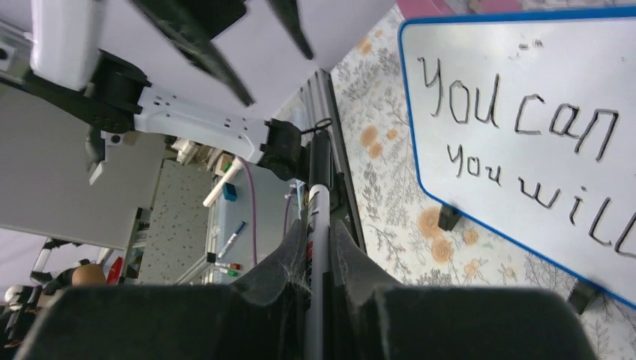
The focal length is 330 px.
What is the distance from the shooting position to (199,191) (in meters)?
2.577

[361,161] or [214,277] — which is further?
[214,277]

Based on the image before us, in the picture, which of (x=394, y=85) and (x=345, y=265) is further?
(x=394, y=85)

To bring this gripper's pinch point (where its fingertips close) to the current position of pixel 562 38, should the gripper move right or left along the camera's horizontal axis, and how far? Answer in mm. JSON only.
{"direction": "right", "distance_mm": 151}

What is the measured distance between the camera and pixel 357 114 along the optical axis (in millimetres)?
632

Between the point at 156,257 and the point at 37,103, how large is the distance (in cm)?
130.6

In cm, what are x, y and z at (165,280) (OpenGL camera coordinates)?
(-100.8, -63.1, -209.2)

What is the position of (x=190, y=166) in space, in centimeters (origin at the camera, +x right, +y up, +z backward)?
(-106.7, 13.7, -264.4)

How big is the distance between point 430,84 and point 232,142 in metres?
0.327

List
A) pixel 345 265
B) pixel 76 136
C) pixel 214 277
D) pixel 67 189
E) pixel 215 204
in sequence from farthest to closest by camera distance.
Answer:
pixel 76 136, pixel 67 189, pixel 215 204, pixel 214 277, pixel 345 265

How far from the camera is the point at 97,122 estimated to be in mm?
460

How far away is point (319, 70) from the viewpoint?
0.813m

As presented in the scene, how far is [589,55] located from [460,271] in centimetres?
25.8

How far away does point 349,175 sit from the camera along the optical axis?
1.995 ft

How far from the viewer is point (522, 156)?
0.873 feet

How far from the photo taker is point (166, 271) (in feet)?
6.970

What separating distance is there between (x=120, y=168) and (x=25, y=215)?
59.3 cm

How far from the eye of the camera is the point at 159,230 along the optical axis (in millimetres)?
2244

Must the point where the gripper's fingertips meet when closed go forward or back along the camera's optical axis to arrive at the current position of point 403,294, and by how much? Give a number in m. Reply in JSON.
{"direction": "back", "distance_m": 0.117}

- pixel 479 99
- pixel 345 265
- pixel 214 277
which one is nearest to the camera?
pixel 345 265

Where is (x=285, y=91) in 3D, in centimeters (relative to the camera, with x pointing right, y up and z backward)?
(-9.5, 24.5, -86.8)

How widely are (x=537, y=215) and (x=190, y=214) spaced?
244.8cm

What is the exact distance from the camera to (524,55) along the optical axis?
0.225 metres

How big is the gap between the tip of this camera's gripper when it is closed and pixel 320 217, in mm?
9

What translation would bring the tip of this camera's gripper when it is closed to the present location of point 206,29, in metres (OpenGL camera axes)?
(-0.084, 0.132, -0.089)

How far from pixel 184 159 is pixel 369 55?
44.70 inches

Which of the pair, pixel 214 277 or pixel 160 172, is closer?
pixel 214 277
